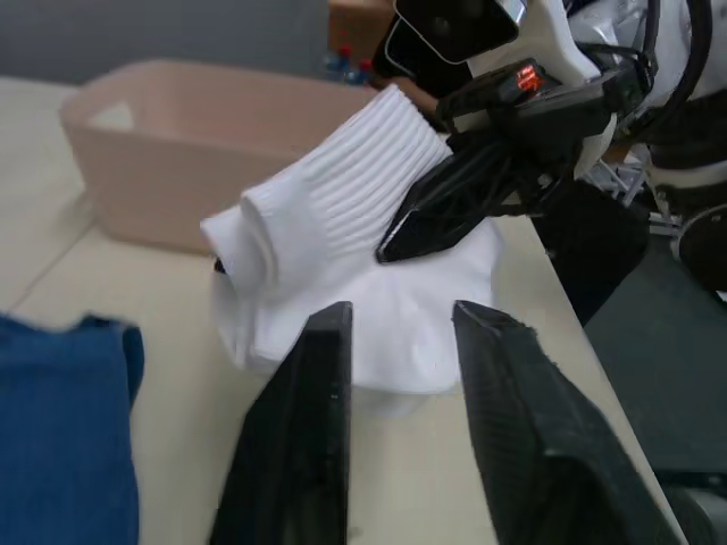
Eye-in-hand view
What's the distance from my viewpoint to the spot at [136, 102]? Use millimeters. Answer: approx. 398 mm
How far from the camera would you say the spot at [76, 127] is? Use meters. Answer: approx. 0.290 m
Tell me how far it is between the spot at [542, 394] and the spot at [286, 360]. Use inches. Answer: approx. 1.6 in
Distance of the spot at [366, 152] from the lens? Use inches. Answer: approx. 5.9 in
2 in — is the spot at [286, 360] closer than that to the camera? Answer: no
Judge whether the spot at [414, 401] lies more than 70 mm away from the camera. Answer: yes
